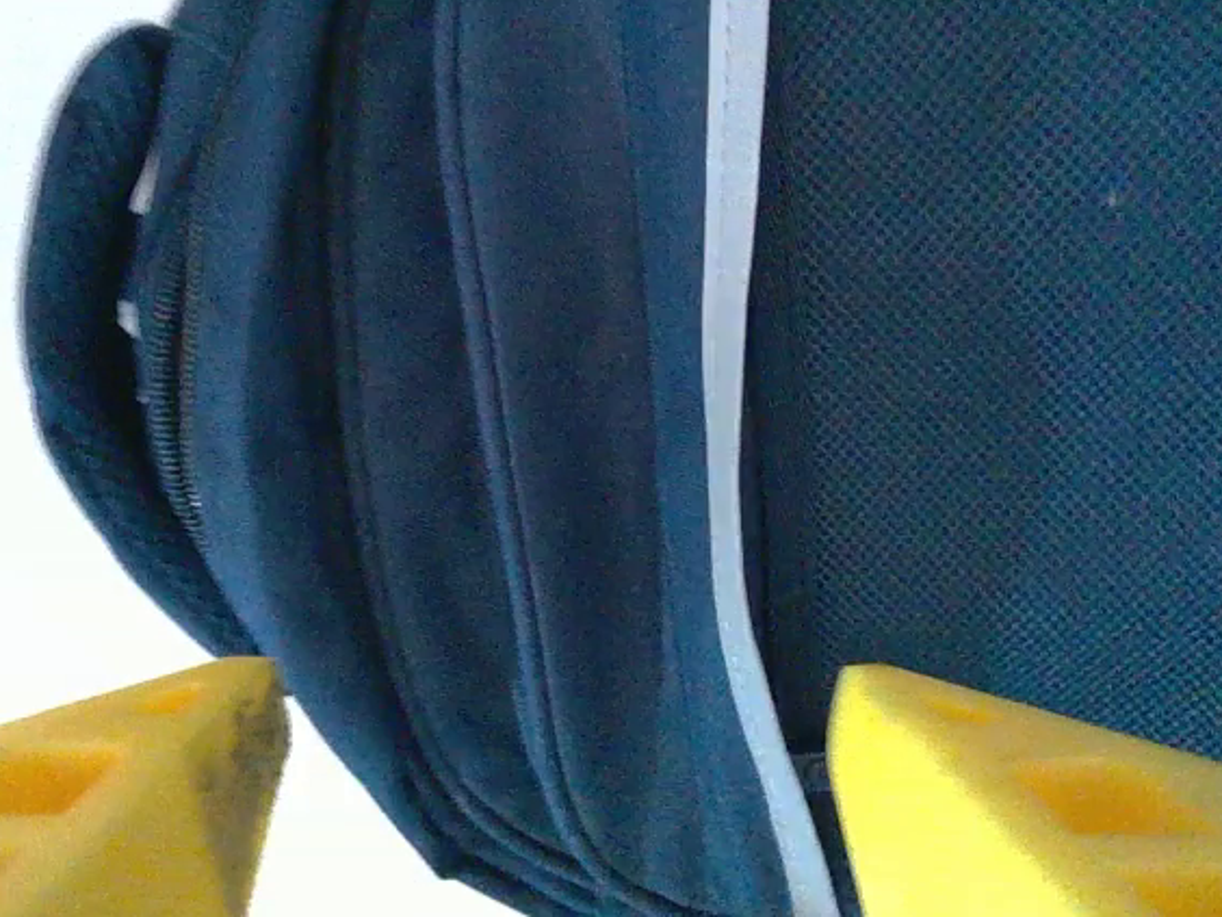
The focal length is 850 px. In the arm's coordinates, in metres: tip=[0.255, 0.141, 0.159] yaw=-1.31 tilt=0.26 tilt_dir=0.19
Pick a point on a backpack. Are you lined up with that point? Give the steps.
Backpack: pixel (603, 311)
Where the gripper would land: (552, 509)
Gap right in the picture ~ 0.009 m
Gap up in the picture ~ 0.036 m
Picture right, in the arm's axes = (cos(yaw), sin(yaw)) = (cos(-1.31), sin(-1.31)) = (0.258, -0.966)
Picture up, in the arm's axes = (-sin(yaw), cos(yaw)) = (0.966, 0.258)
Move = gap right * picture right + gap up * picture up = 0.009 * (0.258, -0.966) + 0.036 * (0.966, 0.258) = (0.037, 0.001) m
Goal = tip + move = (0.255, 0.141) + (0.037, 0.001) = (0.292, 0.142) m
Length of the move = sqrt(0.037**2 + 0.001**2) = 0.037 m
Lined up (within 0.02 m)? 0.037 >= 0.02, so no
